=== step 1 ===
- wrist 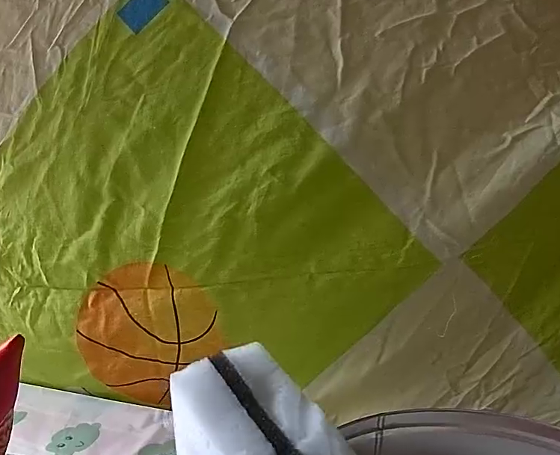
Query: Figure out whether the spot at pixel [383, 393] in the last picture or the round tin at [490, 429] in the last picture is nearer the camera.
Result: the round tin at [490, 429] in the last picture
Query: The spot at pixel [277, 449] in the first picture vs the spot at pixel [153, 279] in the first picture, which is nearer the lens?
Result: the spot at pixel [277, 449] in the first picture
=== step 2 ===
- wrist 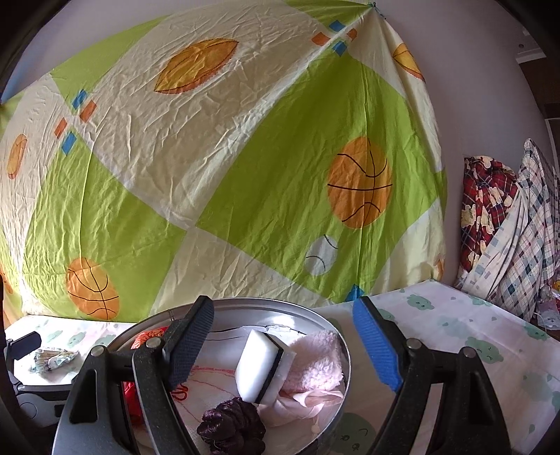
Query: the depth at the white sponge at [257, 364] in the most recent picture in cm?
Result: 15.4cm
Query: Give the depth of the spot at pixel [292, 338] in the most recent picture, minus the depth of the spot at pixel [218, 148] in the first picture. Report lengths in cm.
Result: -8.1cm
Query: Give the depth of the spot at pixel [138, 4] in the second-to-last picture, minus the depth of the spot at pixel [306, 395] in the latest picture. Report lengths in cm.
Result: 22.2cm
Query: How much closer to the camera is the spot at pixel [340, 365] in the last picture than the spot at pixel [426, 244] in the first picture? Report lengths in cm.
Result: 18.5cm
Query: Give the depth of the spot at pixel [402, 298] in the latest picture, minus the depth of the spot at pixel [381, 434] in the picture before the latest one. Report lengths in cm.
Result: 6.0cm
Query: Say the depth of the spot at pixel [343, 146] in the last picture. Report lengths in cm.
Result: 34.3cm
